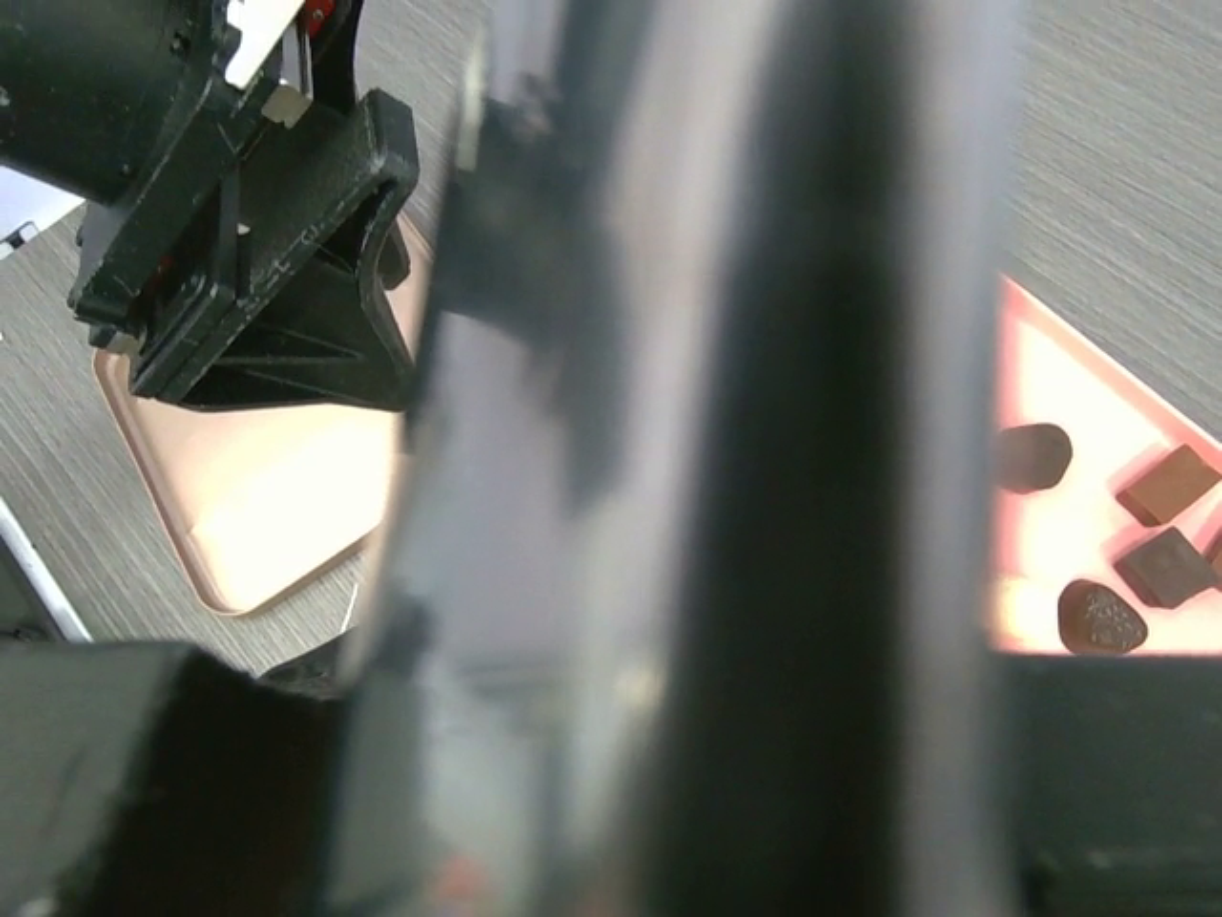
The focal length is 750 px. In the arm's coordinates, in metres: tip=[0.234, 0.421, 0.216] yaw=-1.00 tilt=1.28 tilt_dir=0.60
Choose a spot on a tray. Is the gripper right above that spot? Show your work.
Tray: pixel (264, 495)
Spot straight below the gripper: (650, 670)
Gap right in the picture ≈ -0.191 m
Gap up in the picture ≈ 0.084 m
Picture right, in the arm's axes = (cos(yaw), sin(yaw)) = (cos(-1.00), sin(-1.00)) = (0.540, -0.841)
Picture up, in the arm's axes = (-sin(yaw), cos(yaw)) = (0.841, 0.540)
Move = gap right × picture right + gap up × picture up = -0.191 × (0.540, -0.841) + 0.084 × (0.841, 0.540) = (-0.032, 0.206) m
Target = tip + move = (0.234, 0.421) + (-0.032, 0.206) = (0.202, 0.627) m
Length of the move = √((-0.032)² + 0.206²) = 0.208 m
Lined up (within 0.02 m)? 0.208 ≥ 0.02, so no
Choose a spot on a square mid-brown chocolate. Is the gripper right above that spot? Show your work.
Square mid-brown chocolate: pixel (1180, 476)
Spot straight below the gripper: (650, 670)
Gap right in the picture ≈ 0.233 m
Gap up in the picture ≈ 0.078 m
Picture right, in the arm's axes = (cos(yaw), sin(yaw)) = (cos(-1.00), sin(-1.00)) = (0.540, -0.841)
Picture up, in the arm's axes = (-sin(yaw), cos(yaw)) = (0.841, 0.540)
Move = gap right × picture right + gap up × picture up = 0.233 × (0.540, -0.841) + 0.078 × (0.841, 0.540) = (0.191, -0.154) m
Target = tip + move = (0.234, 0.421) + (0.191, -0.154) = (0.425, 0.267) m
Length of the move = √(0.191² + (-0.154)²) = 0.245 m
Lined up (within 0.02 m)? 0.245 ≥ 0.02, so no
